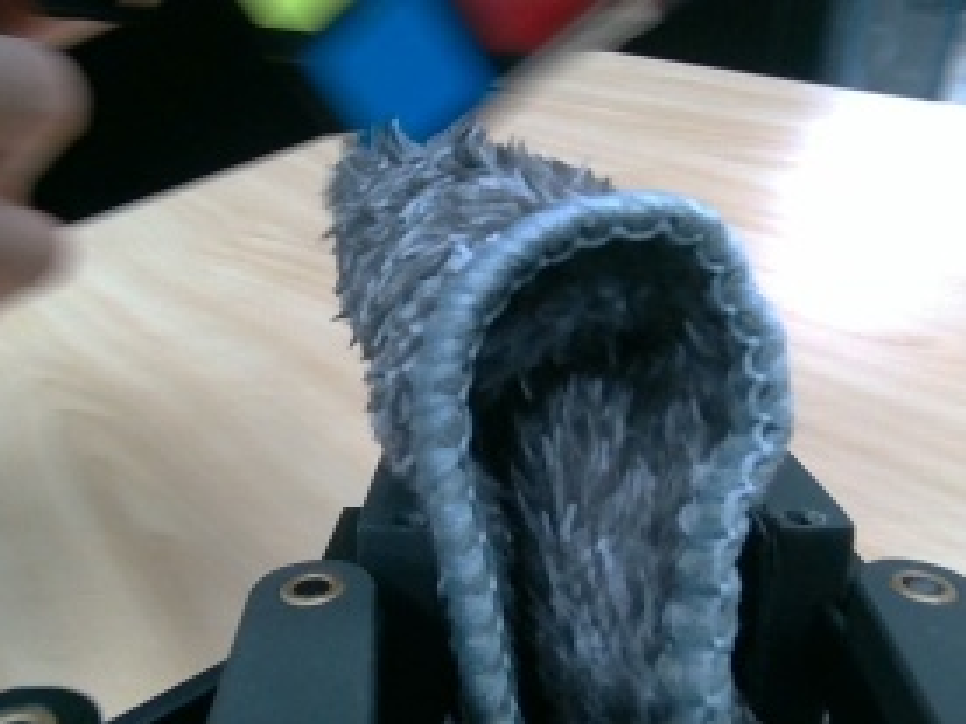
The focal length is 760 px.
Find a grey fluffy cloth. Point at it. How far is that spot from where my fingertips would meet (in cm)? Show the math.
Where the fingertips would meet: at (569, 463), depth ≈ 11.2 cm
Grey fluffy cloth: at (565, 323), depth ≈ 7.7 cm
Ahead = object depth - fingertip depth = 7.7 - 11.2 = -3.5 cm
Right of the fingertips ≈ -0.3 cm
Down from the fingertips ≈ -1.6 cm
Straight-line distance = sqrt(ahead^2 + right^2 + down^2) = sqrt((-3.5)^2 + (-0.3)^2 + (-1.6)^2) = 3.9 cm
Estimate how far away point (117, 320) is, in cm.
32.2
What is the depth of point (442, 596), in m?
0.072
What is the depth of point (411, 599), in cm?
7.4
